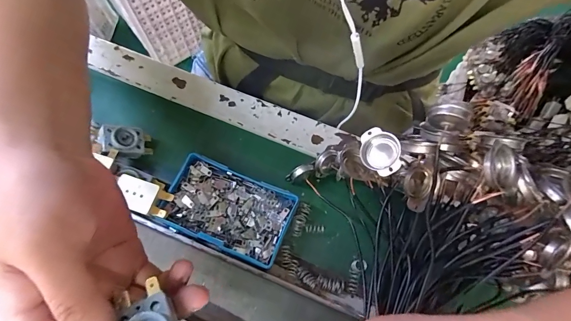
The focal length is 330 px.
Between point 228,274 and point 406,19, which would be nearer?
point 406,19

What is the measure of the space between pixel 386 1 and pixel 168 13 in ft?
3.08

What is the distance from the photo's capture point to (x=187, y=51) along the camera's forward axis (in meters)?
1.17

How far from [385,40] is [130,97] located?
260 millimetres

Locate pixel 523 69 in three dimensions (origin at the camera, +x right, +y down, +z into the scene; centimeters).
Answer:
(46.7, -17.8, 64.5)

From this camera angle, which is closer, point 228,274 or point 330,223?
point 228,274

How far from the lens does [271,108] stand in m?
0.36

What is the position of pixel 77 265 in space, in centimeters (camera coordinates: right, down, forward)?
(-9.3, 4.7, 14.8)

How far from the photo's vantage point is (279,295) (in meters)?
0.27

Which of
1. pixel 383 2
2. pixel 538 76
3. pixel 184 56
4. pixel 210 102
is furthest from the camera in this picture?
pixel 184 56

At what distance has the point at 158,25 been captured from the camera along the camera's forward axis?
100.2 centimetres

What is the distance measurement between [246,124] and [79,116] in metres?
0.16

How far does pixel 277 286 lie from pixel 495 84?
0.71 m

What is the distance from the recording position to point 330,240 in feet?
1.05

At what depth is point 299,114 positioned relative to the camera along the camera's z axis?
14.17 inches

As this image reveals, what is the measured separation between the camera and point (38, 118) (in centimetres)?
18.6

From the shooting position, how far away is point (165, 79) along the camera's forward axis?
0.37 m

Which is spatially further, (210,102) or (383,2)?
(210,102)

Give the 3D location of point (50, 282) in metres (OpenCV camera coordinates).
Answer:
(-0.100, 0.052, 0.140)

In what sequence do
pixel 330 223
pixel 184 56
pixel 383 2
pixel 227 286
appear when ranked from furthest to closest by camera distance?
1. pixel 184 56
2. pixel 330 223
3. pixel 227 286
4. pixel 383 2

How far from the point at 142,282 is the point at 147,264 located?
0.035 feet

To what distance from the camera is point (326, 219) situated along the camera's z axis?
12.83 inches

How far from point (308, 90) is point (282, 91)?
31 millimetres
